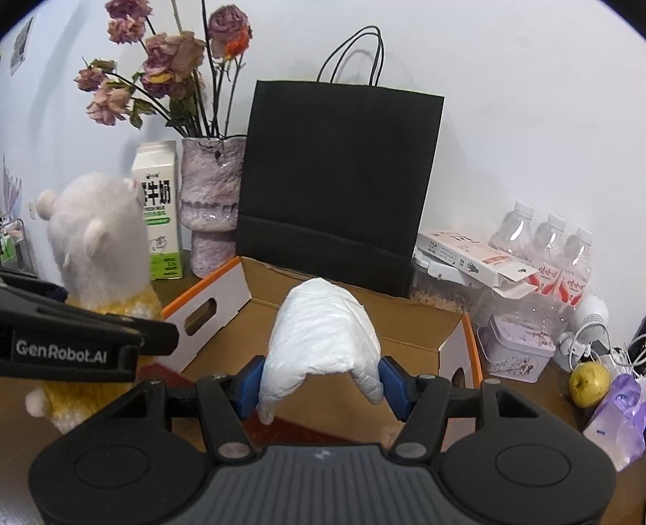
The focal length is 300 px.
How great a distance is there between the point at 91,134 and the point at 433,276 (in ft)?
3.093

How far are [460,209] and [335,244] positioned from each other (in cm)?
21.1

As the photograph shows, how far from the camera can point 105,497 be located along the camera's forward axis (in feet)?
0.108

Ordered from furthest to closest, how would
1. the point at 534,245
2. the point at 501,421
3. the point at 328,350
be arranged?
the point at 534,245 > the point at 328,350 > the point at 501,421

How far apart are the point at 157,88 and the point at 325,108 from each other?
0.223 m

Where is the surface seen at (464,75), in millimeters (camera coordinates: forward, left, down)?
(322, -208, -321)

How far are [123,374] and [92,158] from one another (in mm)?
903

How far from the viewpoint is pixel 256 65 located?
40.4 cm

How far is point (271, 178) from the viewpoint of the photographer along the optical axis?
1.248 feet

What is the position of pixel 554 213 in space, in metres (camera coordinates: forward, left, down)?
(0.362, -0.370, -0.125)

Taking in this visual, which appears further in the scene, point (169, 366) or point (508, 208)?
point (508, 208)

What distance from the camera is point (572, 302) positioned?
14.11 inches

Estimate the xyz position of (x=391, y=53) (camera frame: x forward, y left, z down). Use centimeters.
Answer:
(34.1, -10.4, -36.2)

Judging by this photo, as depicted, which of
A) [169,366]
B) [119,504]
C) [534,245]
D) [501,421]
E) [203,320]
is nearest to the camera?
[119,504]

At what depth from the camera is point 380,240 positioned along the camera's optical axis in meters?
0.364

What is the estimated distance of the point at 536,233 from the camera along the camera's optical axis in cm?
37.6

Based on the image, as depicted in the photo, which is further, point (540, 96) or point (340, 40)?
point (340, 40)

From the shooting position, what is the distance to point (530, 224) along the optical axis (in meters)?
0.380

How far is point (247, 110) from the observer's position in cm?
44.5

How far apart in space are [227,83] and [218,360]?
479 mm

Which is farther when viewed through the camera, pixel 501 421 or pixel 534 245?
pixel 534 245

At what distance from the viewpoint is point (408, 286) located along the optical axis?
1.269 ft

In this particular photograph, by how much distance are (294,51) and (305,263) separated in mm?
360
